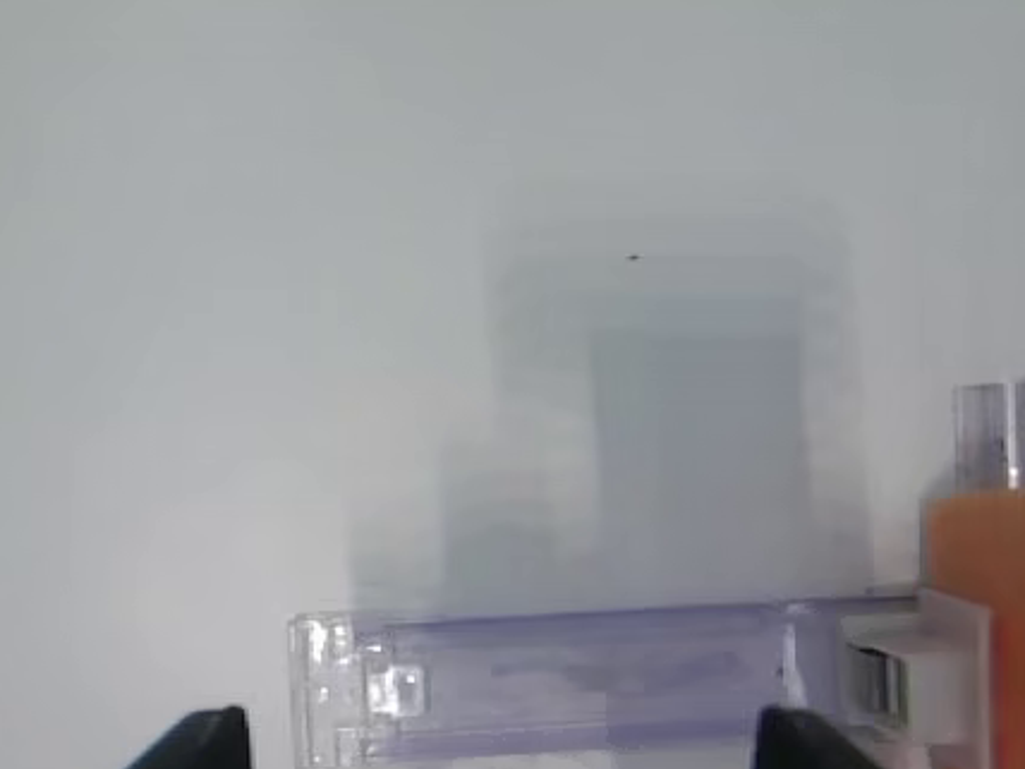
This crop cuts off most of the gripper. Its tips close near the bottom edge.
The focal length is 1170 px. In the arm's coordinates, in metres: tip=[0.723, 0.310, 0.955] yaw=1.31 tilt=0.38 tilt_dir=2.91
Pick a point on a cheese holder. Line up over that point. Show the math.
Cheese holder: at (563, 683)
Going straight down, the gripper lands at: (499, 603)
Error right in the image: about 0.016 m
Error up in the image: about -0.021 m
Image right, in the arm's axes = (cos(yaw), sin(yaw)) = (cos(1.31), sin(1.31)) = (0.258, 0.966)
Image up, in the arm's axes = (-sin(yaw), cos(yaw)) = (-0.966, 0.258)
Move = error right * image right + error up * image up = 0.016 * (0.258, 0.966) + (-0.021) * (-0.966, 0.258) = (0.024, 0.010) m
New position = tip + move = (0.723, 0.310) + (0.024, 0.010) = (0.747, 0.320) m
Length of the move = sqrt(0.024^2 + 0.010^2) = 0.026 m
Lined up before moving (within 0.02 m)? 0.026 >= 0.02, so no
